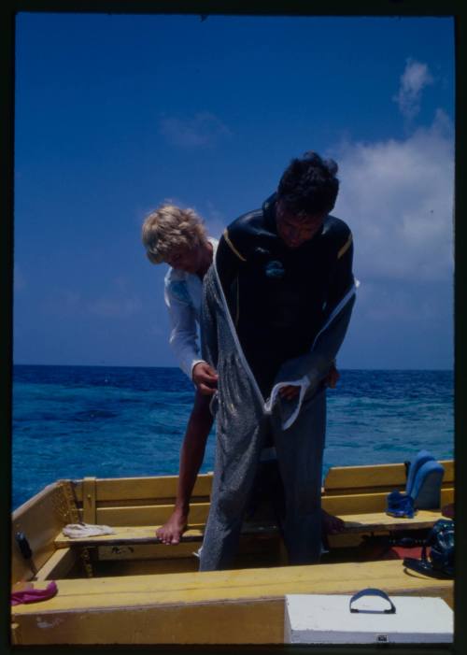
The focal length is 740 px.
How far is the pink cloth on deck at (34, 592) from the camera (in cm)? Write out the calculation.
Endpoints: (10, 596), (58, 590)
Physical size ≈ 14.5 cm
Size in the image = sqrt((58 - 10)^2 + (596 - 590)^2) = 48 px
Depth = focal length * physical size / size in the image = 740 * 14.5 / 48 = 223.5 cm
